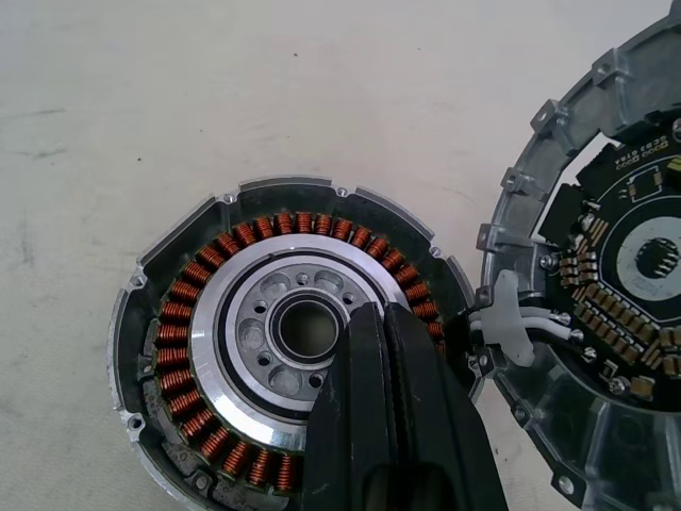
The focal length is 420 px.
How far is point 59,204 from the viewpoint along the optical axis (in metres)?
0.138

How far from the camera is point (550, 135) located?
0.099m

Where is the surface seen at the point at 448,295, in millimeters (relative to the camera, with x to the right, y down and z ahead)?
(32, 12, 118)

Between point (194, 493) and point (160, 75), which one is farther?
point (160, 75)

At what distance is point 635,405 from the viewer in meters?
0.071

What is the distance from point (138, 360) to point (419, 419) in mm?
69

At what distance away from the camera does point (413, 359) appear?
0.243 feet

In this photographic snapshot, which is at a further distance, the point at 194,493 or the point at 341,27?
the point at 341,27

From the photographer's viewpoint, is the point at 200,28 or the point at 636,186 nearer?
the point at 636,186

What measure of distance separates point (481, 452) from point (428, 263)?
2.67 inches

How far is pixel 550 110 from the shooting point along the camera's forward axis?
0.098 meters

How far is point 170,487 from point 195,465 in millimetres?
18

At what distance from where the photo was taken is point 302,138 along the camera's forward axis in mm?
173

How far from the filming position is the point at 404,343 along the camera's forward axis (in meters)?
0.078

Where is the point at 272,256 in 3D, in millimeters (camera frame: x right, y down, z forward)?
(-17, 1, 115)

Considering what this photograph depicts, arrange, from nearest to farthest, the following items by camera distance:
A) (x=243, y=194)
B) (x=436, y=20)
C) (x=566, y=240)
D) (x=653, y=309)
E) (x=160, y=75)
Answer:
(x=653, y=309) → (x=566, y=240) → (x=243, y=194) → (x=160, y=75) → (x=436, y=20)

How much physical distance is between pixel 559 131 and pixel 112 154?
14.5cm

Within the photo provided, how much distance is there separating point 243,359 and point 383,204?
6.0 centimetres

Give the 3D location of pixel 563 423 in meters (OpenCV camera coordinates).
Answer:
(0.044, 0.033, 0.080)

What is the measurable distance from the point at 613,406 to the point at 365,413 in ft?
0.146

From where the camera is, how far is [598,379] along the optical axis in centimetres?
7.9

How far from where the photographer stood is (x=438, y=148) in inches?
7.23

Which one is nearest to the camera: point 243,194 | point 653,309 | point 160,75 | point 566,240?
point 653,309
